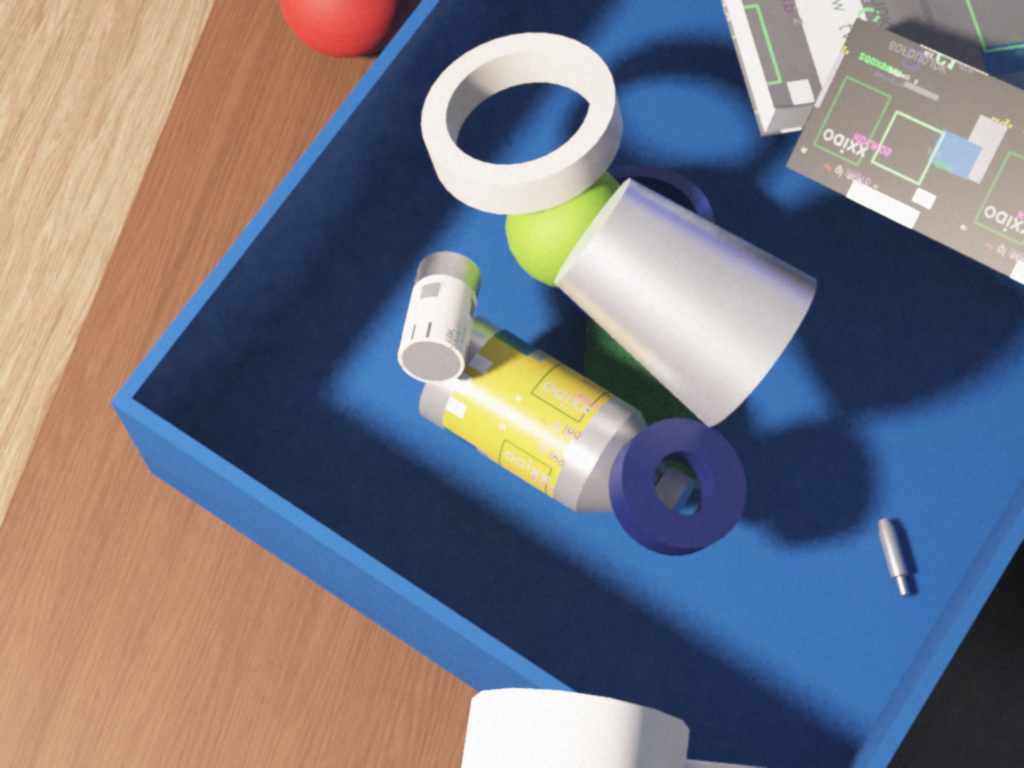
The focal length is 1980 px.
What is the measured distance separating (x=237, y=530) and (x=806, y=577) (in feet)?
0.997

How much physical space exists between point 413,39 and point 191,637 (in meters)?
0.334

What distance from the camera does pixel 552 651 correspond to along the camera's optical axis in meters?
1.036

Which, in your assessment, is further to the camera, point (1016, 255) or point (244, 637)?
point (244, 637)

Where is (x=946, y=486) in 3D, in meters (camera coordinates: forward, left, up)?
(1.067, -0.234, -0.055)

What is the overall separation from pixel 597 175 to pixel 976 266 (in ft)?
0.802

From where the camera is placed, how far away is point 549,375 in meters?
1.002

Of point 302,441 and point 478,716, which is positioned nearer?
point 478,716

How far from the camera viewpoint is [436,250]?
3.645 feet

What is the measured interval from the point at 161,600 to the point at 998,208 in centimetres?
47.5

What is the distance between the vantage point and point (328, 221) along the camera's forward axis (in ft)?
3.519

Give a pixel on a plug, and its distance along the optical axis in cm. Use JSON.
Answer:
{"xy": [894, 555], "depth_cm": 104.5}

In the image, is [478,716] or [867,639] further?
[867,639]

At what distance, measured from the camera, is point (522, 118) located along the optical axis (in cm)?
113.8

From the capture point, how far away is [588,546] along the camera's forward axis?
105.5 centimetres

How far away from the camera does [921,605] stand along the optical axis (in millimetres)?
1045

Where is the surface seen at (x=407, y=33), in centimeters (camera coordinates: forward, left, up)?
(102.4, 5.4, 18.1)

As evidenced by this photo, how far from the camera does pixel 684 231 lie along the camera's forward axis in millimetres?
943
